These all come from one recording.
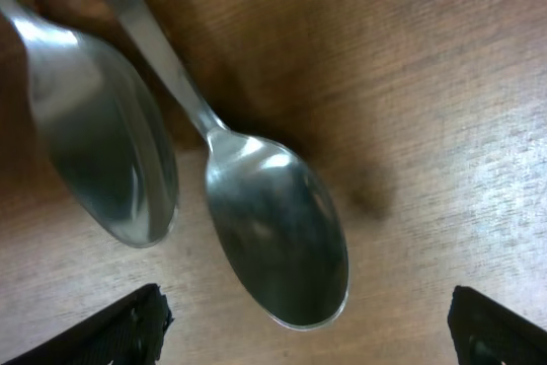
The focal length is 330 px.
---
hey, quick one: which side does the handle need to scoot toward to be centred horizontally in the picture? right
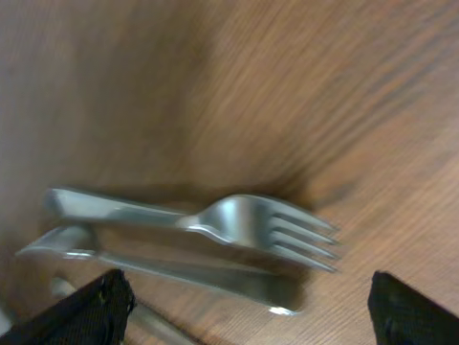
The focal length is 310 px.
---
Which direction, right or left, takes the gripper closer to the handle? left
